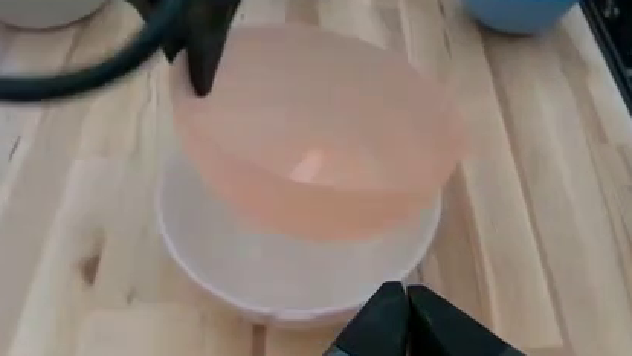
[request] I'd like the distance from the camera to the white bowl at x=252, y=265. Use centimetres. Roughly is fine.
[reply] 36 cm.
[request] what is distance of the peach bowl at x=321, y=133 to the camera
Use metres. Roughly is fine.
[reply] 0.35 m.
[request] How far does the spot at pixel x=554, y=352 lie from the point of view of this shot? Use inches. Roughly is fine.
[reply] 14 in.
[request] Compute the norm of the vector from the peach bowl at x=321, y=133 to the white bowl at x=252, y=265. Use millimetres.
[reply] 107 mm.
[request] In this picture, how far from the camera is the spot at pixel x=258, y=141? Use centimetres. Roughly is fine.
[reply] 33 cm.
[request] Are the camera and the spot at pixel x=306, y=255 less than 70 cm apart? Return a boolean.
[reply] True
